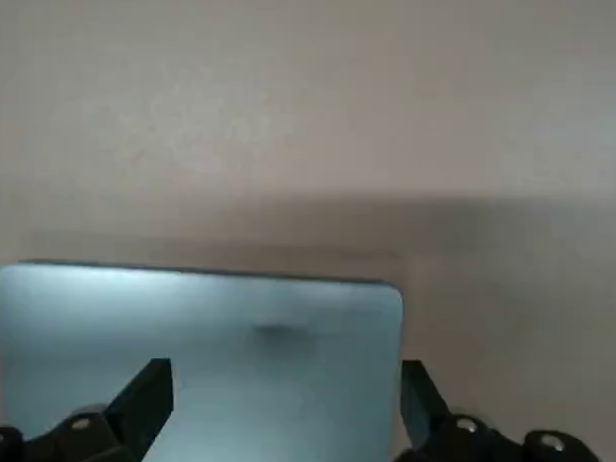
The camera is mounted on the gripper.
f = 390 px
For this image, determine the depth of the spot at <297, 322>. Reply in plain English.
In camera coordinates, the spot at <297, 322> has a depth of 208 mm.

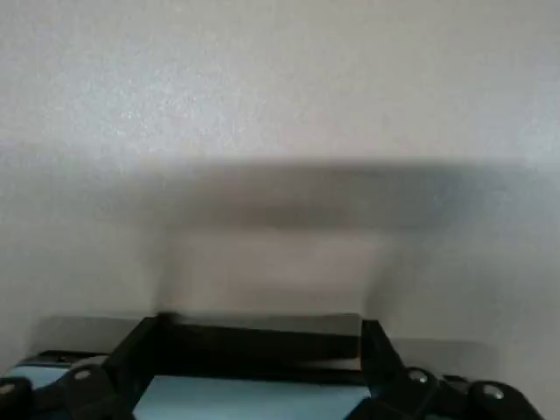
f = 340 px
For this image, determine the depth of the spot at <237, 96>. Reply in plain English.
In camera coordinates, the spot at <237, 96> has a depth of 133 mm.

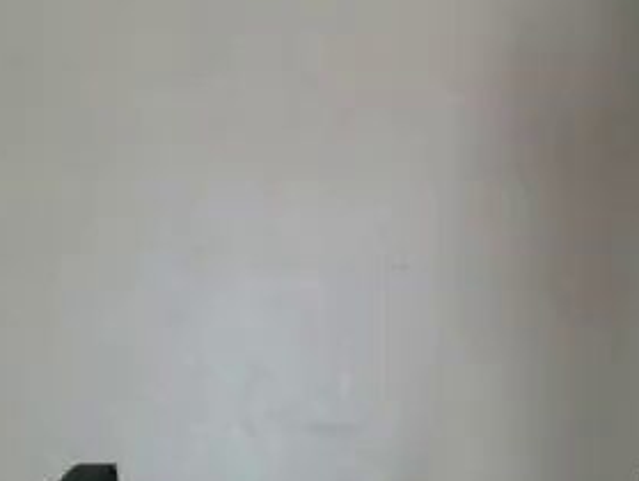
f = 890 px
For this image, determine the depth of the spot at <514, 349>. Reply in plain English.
In camera coordinates, the spot at <514, 349> has a depth of 523 mm.

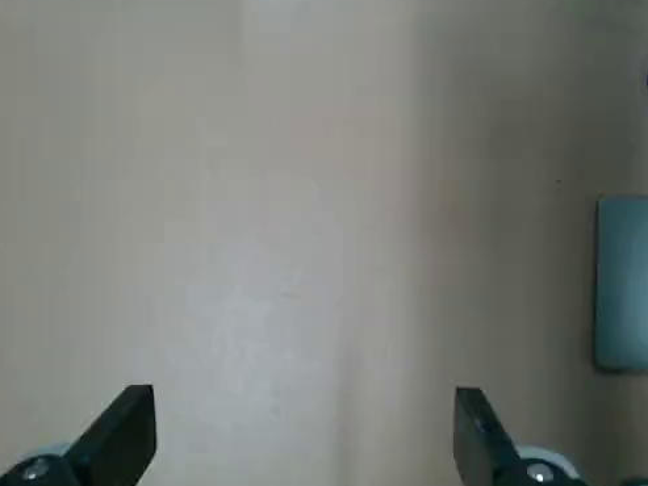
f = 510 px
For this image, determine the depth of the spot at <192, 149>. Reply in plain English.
In camera coordinates, the spot at <192, 149> has a depth of 655 mm.

